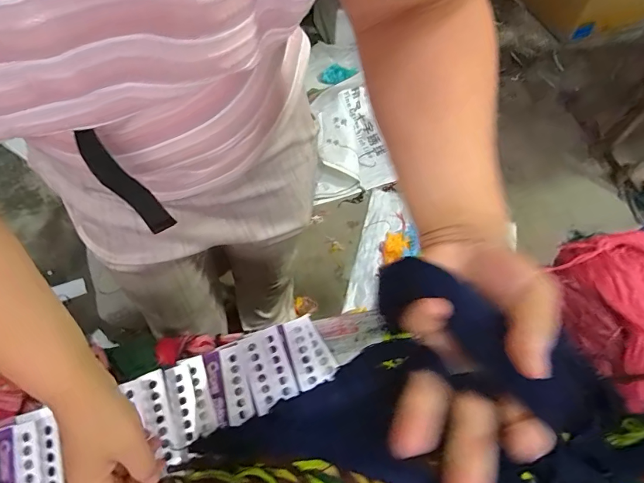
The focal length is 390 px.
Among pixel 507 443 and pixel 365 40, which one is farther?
pixel 365 40

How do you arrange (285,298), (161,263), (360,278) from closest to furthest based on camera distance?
(161,263), (285,298), (360,278)

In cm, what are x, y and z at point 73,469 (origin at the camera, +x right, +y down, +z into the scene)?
(-20.1, 18.4, 31.6)

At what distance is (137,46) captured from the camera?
0.213 metres

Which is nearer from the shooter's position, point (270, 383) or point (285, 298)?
point (270, 383)

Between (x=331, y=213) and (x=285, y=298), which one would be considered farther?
(x=331, y=213)

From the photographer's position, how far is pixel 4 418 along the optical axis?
0.449 m

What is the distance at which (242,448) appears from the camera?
0.458m

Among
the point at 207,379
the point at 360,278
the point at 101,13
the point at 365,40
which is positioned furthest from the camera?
the point at 360,278

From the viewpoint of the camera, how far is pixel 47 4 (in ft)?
0.575

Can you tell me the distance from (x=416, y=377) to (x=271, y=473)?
28.8 centimetres

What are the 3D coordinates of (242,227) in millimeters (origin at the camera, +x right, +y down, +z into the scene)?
(-118, -21, 578)

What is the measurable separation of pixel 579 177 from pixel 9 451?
175.2 centimetres

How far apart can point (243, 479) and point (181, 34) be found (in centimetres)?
43.1

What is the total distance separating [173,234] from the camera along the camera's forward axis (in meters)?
0.535

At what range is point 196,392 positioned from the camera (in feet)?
1.581

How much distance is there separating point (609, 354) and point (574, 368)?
45 millimetres

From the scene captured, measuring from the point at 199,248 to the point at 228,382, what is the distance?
0.193 meters

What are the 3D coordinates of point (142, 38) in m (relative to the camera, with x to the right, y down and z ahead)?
(-0.098, -0.110, 0.210)

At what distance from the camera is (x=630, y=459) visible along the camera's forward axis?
463 millimetres

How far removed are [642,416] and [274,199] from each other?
1.702 feet

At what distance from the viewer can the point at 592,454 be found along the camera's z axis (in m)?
0.483

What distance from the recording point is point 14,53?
0.191 metres
